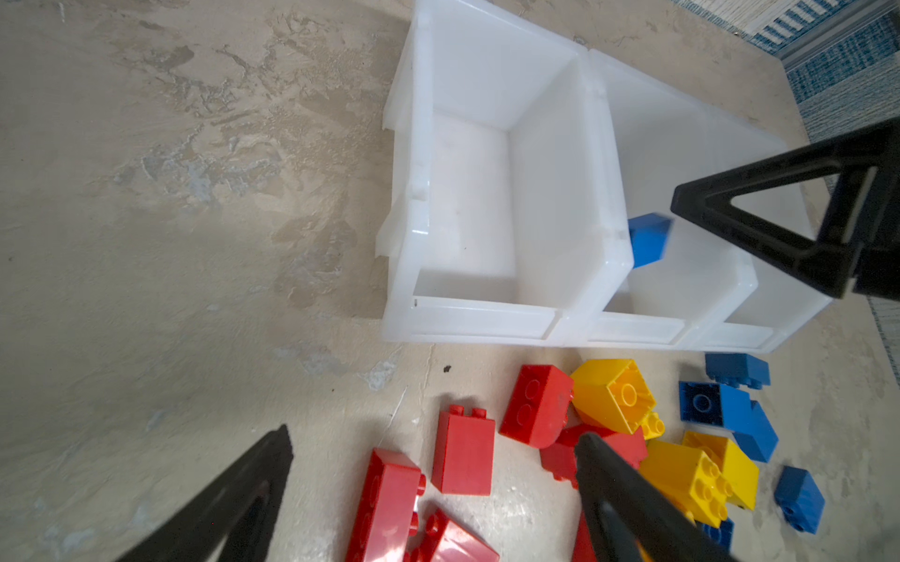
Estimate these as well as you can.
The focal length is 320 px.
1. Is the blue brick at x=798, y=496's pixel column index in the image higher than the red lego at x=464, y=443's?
yes
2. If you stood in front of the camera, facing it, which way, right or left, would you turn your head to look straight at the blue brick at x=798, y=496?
left
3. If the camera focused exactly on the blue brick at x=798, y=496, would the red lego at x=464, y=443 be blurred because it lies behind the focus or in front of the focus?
in front of the focus
